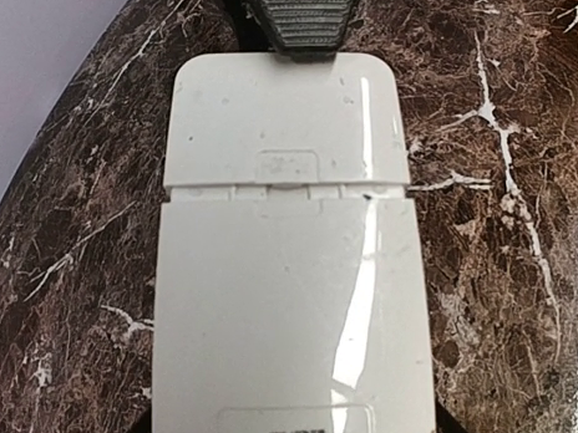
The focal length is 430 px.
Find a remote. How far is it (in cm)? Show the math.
Location: (289, 304)
Opposite edges: (157, 271), (422, 271)
Span in pixels = 422 - 157 = 265 px
Physical span ≈ 5.4 cm
Distance from the camera = focal length * physical span / span in pixels = 430 * 5.4 / 265 = 8.8 cm
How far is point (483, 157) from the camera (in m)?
0.289
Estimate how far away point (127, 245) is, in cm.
37.1
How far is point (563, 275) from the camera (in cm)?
22.5
